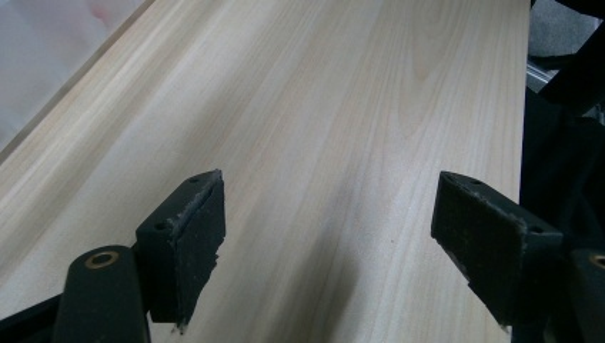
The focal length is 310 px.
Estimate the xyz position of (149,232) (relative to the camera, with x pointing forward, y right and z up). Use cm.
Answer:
(6.4, -3.2, -1.3)

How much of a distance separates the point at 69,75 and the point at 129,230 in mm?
72

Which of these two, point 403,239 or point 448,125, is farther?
point 448,125

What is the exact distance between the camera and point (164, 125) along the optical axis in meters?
0.138

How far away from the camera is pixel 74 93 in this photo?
13.5 cm

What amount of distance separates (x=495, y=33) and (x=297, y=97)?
159 mm

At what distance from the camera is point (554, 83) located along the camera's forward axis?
40.5cm

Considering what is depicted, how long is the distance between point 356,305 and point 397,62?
0.137 metres

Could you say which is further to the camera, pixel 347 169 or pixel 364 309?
pixel 347 169

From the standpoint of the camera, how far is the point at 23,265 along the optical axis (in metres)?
0.108

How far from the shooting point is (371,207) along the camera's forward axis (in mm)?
144

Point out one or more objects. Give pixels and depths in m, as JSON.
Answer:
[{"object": "table", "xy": [343, 107], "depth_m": 0.162}]

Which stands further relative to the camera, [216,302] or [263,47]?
[263,47]

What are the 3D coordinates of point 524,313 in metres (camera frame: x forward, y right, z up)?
(0.069, 0.050, -0.032)

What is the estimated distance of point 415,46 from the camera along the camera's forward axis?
0.192m

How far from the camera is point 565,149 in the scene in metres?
0.259

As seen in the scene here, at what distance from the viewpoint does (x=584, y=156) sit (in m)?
0.251

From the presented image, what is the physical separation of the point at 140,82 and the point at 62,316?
120 millimetres
